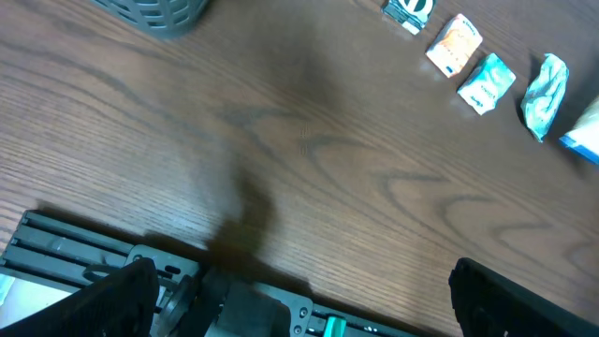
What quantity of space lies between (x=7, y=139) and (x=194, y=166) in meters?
0.179

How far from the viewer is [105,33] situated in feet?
1.086

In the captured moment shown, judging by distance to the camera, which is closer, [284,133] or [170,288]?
[170,288]

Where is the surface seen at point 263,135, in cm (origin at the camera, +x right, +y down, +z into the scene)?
(-4.6, -4.1, 36.7)

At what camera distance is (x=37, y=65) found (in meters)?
0.311

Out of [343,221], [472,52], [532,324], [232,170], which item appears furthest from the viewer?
[472,52]

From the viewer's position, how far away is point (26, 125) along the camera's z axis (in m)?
0.304

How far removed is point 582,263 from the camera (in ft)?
1.581

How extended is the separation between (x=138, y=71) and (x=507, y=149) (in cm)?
52.2

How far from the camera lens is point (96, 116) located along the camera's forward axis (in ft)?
1.054

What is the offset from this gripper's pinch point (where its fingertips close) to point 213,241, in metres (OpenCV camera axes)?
(-0.097, 0.046, 0.245)

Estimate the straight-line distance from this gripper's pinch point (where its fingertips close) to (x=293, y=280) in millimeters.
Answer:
282

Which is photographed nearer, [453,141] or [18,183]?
[18,183]

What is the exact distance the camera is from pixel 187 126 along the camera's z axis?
1.129 ft

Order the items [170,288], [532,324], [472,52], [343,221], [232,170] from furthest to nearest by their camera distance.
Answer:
1. [472,52]
2. [343,221]
3. [232,170]
4. [170,288]
5. [532,324]

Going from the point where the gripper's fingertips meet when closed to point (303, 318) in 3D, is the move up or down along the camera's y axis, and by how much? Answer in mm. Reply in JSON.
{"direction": "down", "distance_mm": 130}

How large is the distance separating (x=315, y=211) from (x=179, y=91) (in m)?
0.213

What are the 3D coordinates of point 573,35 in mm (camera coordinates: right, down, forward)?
(477, -236, 529)

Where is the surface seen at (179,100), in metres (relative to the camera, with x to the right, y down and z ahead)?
(-0.139, -0.078, 0.345)

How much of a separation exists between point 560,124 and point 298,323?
0.525m

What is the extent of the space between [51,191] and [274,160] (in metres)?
0.231

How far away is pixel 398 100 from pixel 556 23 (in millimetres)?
358

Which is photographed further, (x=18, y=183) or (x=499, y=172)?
(x=499, y=172)

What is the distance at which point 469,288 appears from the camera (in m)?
0.085

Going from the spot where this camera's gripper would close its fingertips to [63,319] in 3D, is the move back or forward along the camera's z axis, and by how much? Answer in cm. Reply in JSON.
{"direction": "back", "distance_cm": 3.5}

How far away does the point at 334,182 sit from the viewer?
385 mm

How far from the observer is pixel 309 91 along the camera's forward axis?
38.8 cm
